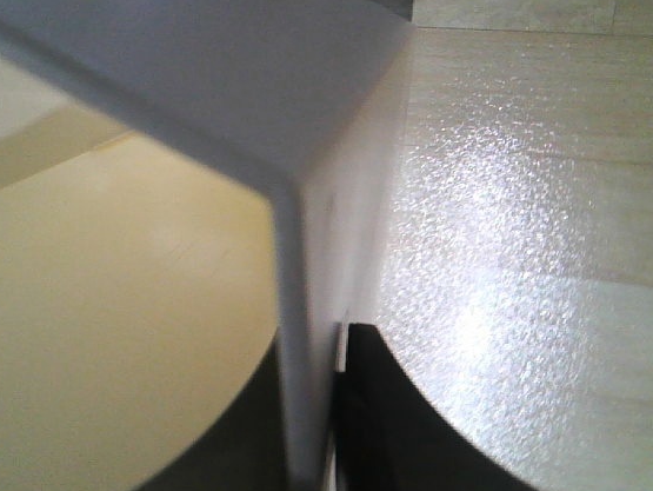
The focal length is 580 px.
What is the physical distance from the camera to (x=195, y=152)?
2.68 inches

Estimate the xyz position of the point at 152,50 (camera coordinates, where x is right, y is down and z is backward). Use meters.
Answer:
(-0.027, -0.031, -0.091)

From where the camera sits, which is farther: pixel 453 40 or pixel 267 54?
pixel 453 40

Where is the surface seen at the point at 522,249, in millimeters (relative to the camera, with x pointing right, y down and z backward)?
(220, 4, -658)

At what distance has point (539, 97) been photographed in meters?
0.640

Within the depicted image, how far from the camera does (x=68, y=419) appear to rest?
25.6 cm

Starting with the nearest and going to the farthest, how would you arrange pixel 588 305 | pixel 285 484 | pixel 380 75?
pixel 285 484 < pixel 380 75 < pixel 588 305

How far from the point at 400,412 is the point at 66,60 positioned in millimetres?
68

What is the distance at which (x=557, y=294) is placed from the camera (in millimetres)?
655

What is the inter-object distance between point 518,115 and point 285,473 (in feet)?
2.101

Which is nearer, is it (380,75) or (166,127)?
(166,127)

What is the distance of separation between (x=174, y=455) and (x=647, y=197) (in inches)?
21.35

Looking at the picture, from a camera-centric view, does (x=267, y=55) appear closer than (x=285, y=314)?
No

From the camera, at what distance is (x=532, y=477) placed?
2.240ft

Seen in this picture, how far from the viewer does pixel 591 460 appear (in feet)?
2.190

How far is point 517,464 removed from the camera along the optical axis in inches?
26.97

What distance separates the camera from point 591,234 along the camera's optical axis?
0.642 meters

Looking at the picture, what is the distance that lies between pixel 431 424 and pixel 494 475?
0.042 feet

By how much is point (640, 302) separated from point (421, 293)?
9.10 inches

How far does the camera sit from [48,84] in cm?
8.6

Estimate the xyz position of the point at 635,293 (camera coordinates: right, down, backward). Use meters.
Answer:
(0.333, 0.052, -0.638)

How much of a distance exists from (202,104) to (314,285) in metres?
0.029

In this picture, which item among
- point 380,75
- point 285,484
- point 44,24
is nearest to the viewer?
point 285,484
